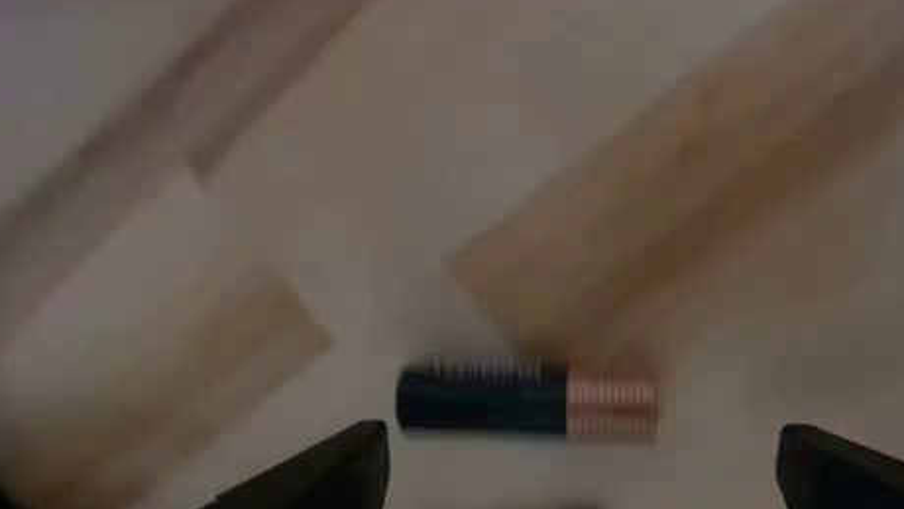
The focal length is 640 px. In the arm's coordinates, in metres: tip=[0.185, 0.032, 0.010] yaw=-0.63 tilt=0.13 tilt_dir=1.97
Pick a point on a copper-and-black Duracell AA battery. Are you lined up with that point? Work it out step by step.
Copper-and-black Duracell AA battery: pixel (500, 397)
Spot straight below the gripper: (583, 429)
Gap right in the image ≈ -0.016 m
Gap up in the image ≈ 0.006 m
Image right, in the arm's axes = (cos(yaw), sin(yaw)) = (cos(-0.63), sin(-0.63)) = (0.808, -0.589)
Image up, in the arm's axes = (-sin(yaw), cos(yaw)) = (0.589, 0.808)
Move = gap right · image right + gap up · image up = -0.016 · (0.808, -0.589) + 0.006 · (0.589, 0.808) = (-0.009, 0.014) m
Target = tip + move = (0.185, 0.032) + (-0.009, 0.014) = (0.176, 0.046) m
Length of the move = √((-0.009)² + 0.014²) = 0.017 m
Lined up (within 0.02 m)? 0.017 < 0.02, so yes
